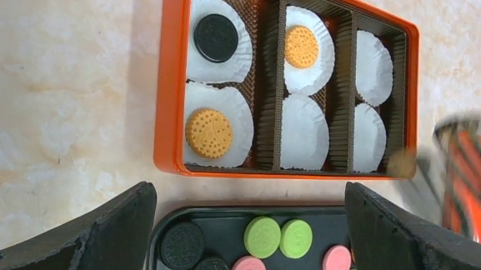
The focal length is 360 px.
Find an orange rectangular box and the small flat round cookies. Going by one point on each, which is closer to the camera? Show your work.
Orange rectangular box: pixel (170, 69), depth: about 31.1 cm
Small flat round cookies: pixel (263, 237), depth: about 38.9 cm
Comparison: 31.1 < 38.9
Closer: orange rectangular box
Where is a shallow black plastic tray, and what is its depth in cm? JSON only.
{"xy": [222, 212], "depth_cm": 36.1}
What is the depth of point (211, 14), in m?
0.352
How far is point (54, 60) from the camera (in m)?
0.292
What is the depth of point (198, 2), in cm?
35.0
